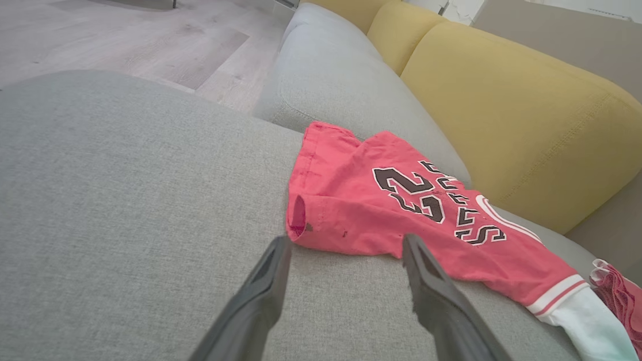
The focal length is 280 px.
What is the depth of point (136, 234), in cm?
18.1
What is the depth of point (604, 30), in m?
0.828
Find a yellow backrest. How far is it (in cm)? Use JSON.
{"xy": [550, 133], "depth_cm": 62.5}
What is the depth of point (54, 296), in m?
0.140
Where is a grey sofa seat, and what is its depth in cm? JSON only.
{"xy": [133, 176], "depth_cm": 21.5}
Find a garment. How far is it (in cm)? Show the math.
Pixel: (371, 194)
Edge pixels: (294, 167), (596, 296)
Span in the image = sqrt((596 - 294)^2 + (296 - 167)^2) = 328 px
True span: about 36.0 cm
Distance = focal length * true span / span in the image = 280 * 36.0 / 328 = 30.7 cm
